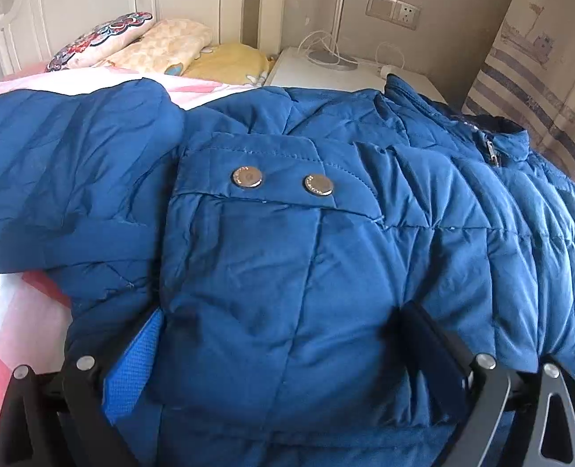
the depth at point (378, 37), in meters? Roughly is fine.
Somewhere near 0.72 meters.
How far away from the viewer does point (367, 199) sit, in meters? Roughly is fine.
Roughly 0.13 meters from the viewpoint.
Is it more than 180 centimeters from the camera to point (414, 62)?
no
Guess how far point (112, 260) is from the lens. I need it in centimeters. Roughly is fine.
It's roughly 11 centimeters from the lens.
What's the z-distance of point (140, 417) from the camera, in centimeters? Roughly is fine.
Somewhere near 8 centimeters.
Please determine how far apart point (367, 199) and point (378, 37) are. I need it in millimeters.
Roughly 914 millimeters.
